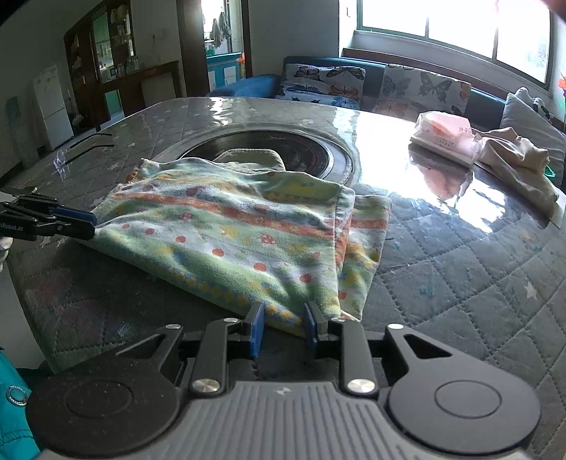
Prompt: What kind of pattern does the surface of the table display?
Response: A quilted diamond pattern

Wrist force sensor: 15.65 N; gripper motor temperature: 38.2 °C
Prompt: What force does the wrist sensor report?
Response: The wrist sensor reports a force of 15.65 N.

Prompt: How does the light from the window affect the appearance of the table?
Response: The light produces bright, glossy reflections on the far part of the table.

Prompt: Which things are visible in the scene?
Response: The scene contains a folded cloth on a quilted table surface, a pack that appears to hold tissues, a sofa with cushions, a window and parts of two grippers.

Prompt: Which is farther away in this picture, the quilted counter at (461, 269) or the surface at (449, 85)?
Response: surface at (449, 85)

